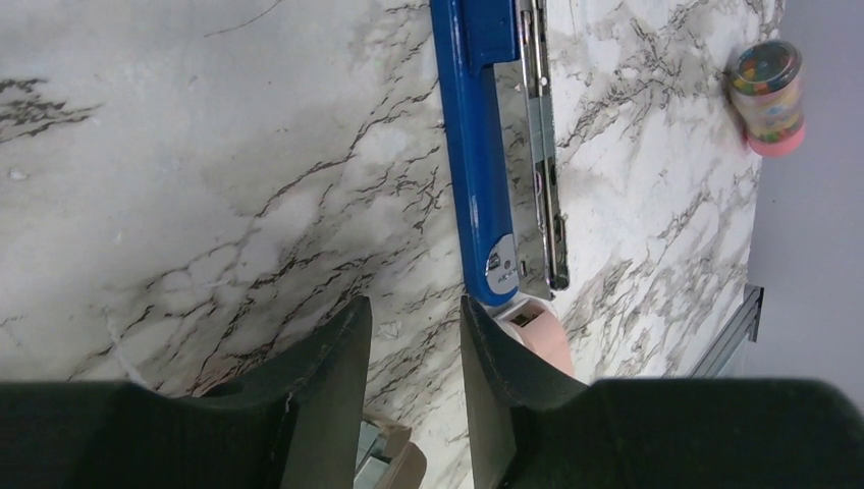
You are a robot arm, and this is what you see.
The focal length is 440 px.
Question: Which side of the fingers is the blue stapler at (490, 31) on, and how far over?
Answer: Right by 0.027 meters

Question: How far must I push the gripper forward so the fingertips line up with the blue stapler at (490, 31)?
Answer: 0.076 meters

